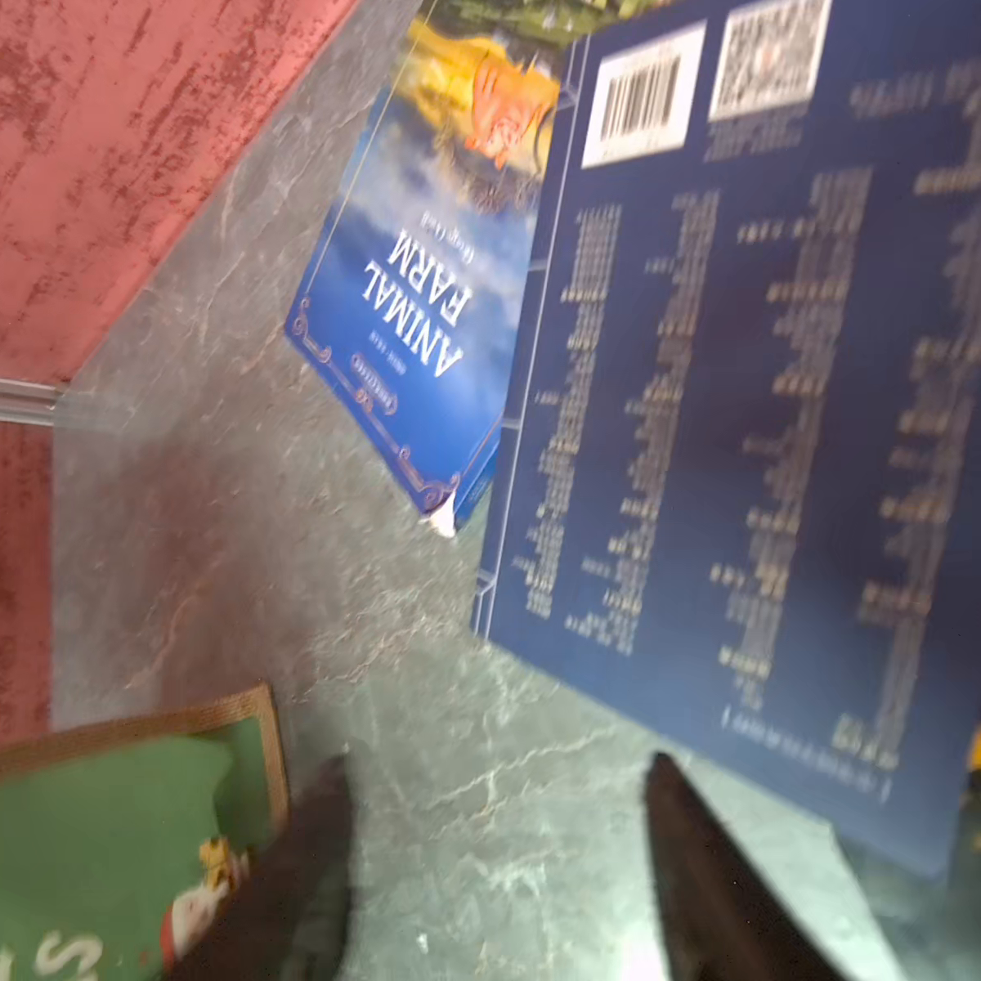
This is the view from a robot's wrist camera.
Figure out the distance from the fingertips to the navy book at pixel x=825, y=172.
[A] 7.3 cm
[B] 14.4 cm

[B] 14.4 cm

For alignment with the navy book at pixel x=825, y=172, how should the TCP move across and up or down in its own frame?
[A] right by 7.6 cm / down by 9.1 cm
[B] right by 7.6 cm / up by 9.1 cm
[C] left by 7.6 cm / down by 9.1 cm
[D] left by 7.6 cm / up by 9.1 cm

[B] right by 7.6 cm / up by 9.1 cm

